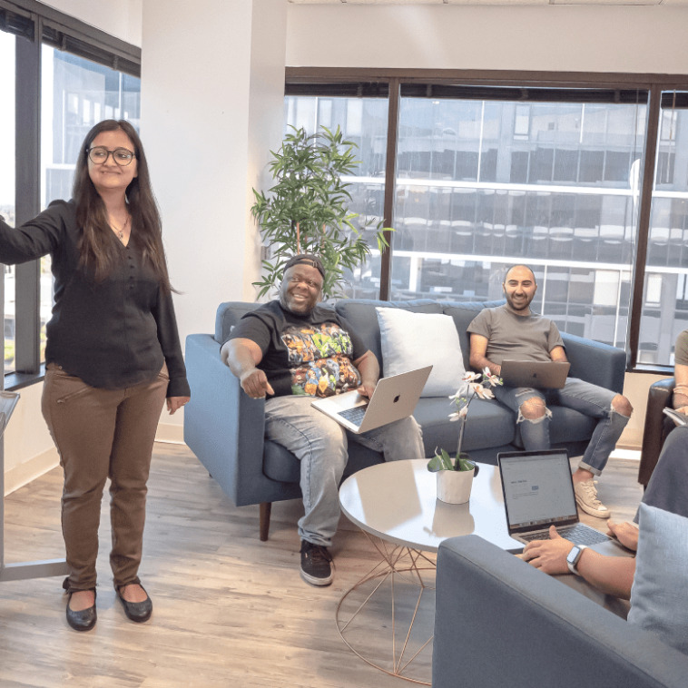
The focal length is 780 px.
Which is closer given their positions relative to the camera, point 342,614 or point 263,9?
point 342,614

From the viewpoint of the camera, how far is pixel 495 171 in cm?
495

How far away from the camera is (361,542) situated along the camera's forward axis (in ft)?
10.6

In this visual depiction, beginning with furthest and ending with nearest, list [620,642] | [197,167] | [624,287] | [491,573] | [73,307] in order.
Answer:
[624,287], [197,167], [73,307], [491,573], [620,642]

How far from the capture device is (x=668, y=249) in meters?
4.86

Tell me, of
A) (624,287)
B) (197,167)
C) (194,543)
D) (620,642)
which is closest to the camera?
(620,642)

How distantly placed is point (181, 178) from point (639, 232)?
9.10ft

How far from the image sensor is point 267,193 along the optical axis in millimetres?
4496

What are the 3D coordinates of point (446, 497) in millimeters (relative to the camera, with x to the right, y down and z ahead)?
(327, 493, 2498)

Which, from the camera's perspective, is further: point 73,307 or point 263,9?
point 263,9

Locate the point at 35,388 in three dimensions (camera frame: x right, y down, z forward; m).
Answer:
(-1.47, 0.21, 3.71)

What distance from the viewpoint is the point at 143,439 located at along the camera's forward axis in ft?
8.15

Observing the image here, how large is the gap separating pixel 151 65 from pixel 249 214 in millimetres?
931

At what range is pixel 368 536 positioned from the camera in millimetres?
3025

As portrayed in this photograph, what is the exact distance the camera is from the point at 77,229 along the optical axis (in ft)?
7.36

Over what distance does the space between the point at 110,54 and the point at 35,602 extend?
2890mm

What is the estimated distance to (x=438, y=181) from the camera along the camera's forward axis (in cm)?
500

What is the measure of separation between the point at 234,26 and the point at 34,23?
1020 mm

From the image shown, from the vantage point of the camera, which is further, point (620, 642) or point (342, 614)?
point (342, 614)

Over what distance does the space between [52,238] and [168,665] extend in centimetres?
128

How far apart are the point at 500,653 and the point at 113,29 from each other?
3.81 m

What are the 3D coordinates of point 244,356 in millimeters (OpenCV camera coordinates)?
(-377, 46, 2959)

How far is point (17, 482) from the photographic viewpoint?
3.58 meters
